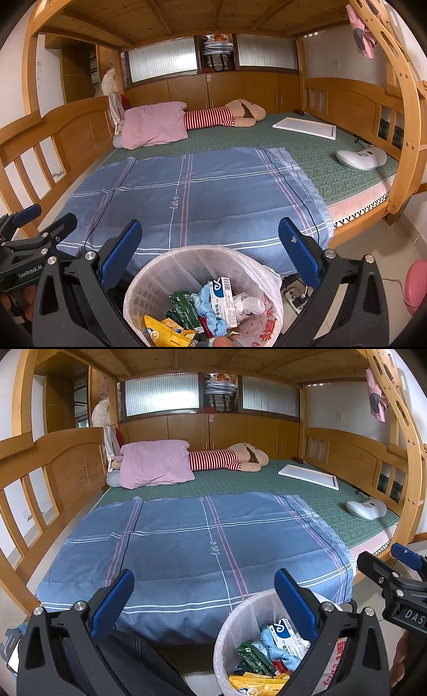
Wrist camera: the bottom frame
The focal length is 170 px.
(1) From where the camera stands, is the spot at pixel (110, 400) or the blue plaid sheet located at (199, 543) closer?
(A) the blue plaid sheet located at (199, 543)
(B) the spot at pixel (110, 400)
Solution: A
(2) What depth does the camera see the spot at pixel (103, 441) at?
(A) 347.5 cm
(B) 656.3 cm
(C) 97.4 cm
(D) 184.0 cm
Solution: C
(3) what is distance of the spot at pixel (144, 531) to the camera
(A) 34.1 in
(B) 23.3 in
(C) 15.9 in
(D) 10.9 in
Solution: B
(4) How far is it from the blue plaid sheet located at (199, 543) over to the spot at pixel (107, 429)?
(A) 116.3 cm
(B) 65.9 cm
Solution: A
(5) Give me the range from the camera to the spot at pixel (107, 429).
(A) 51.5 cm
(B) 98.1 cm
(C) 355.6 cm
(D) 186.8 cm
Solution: B
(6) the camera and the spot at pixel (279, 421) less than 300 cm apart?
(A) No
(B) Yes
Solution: B
